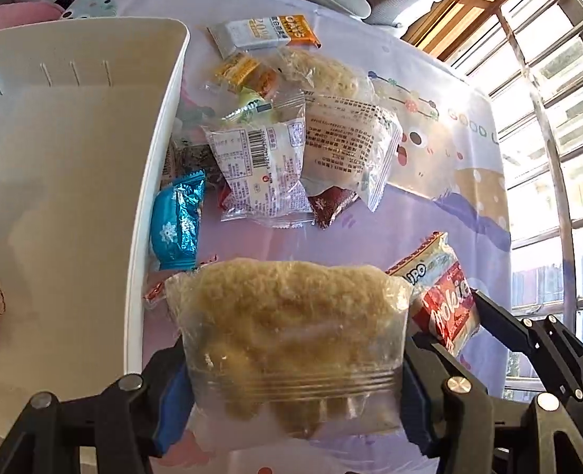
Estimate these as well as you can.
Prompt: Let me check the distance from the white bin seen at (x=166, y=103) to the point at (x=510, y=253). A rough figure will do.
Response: ~44 cm.

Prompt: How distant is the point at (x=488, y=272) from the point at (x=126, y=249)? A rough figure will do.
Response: ~40 cm.

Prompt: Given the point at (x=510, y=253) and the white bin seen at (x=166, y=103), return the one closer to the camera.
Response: The white bin seen at (x=166, y=103).

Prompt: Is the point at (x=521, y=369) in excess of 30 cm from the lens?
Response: Yes.

